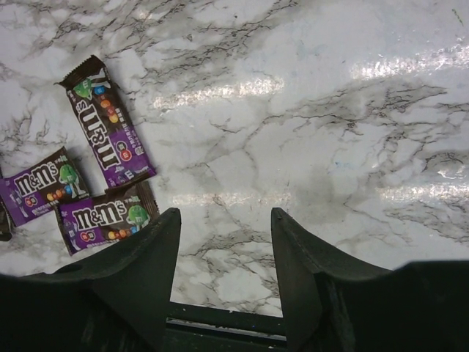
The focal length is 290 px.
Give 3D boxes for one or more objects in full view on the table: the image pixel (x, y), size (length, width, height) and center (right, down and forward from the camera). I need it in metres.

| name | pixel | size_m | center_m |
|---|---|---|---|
| brown purple candy packet | [106, 124] | [0.120, 0.053, 0.023] | [-0.127, -0.050, 0.290] |

